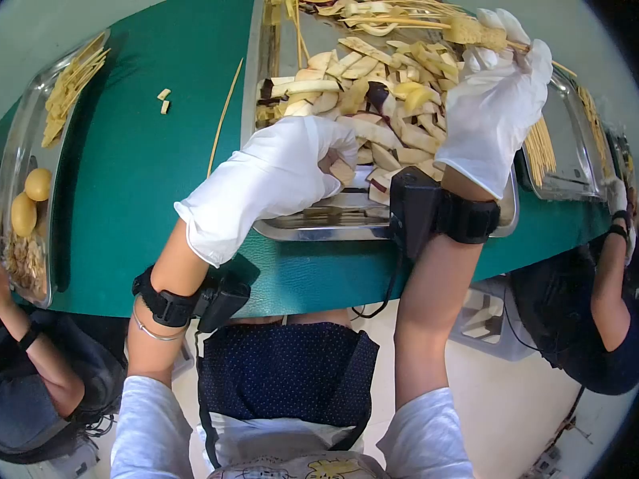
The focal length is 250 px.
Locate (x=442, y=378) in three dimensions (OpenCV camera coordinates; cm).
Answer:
(14.3, 15.4, 22.0)

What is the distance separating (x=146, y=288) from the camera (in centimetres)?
16.0

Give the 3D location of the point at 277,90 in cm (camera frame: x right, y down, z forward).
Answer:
(-4.3, -16.8, 23.9)

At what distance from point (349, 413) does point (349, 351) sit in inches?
5.00

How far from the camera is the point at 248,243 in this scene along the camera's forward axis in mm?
259

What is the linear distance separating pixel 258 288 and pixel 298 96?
22.0 cm

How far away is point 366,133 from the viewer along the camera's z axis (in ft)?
0.79

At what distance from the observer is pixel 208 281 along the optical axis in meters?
0.21

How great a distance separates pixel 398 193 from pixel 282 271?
0.15m

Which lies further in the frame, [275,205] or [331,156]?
[331,156]

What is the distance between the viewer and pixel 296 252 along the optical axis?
261 mm

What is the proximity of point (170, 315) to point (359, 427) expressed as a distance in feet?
1.40

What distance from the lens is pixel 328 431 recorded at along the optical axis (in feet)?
1.13

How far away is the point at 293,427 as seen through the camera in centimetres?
32.7

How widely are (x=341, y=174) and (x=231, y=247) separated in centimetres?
11.3

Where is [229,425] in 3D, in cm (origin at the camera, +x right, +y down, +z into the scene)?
(-15.1, 33.7, 32.6)

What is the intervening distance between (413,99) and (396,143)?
6.1cm

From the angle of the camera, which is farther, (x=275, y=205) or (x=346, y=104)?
(x=346, y=104)

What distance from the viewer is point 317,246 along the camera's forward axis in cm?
26.3

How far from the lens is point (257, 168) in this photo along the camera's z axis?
147mm
